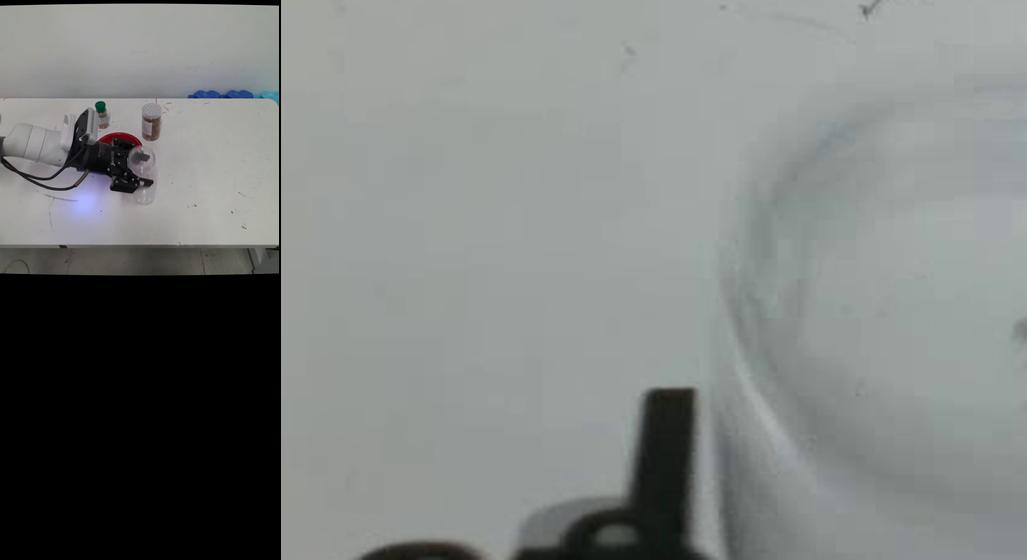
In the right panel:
The distance from the camera to pixel (458, 373) is 36.6 centimetres.
The distance from the camera to pixel (505, 103) is 43.2 centimetres.
The distance from the camera to pixel (558, 243) comes out to 39.3 centimetres.
Comparing pixel (660, 1) and pixel (999, 353), the smaller distance from the camera belongs to pixel (999, 353).
The Euclidean distance from pixel (458, 373) to pixel (999, 353) measures 13.3 centimetres.
In camera coordinates, pixel (632, 358) has a depth of 36.5 centimetres.
